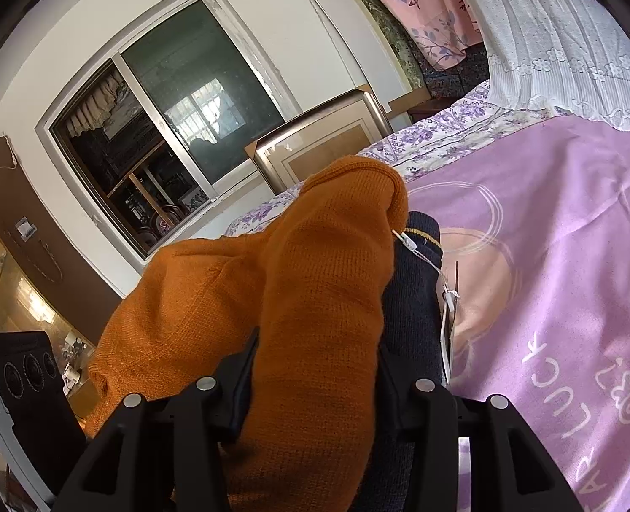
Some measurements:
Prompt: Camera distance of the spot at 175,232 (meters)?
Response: about 1.332 m

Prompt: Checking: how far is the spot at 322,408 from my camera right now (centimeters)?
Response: about 7.2 cm

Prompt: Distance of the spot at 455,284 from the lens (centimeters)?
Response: about 21.8 cm

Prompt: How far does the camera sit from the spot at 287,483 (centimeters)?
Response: about 5.7 cm

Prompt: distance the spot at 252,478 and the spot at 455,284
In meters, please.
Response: about 0.226 m

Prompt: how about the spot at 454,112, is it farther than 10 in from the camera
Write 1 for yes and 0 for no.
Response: 1

